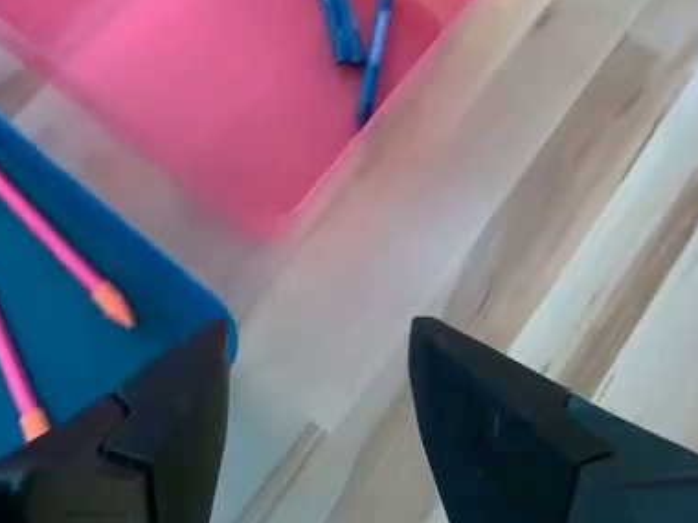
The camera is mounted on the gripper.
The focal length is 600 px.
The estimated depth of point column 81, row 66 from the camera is 293 mm.
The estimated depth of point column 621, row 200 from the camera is 326 mm.
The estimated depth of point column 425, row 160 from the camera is 313 mm.
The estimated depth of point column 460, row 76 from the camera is 327 mm.
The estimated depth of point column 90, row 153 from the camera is 285 mm.
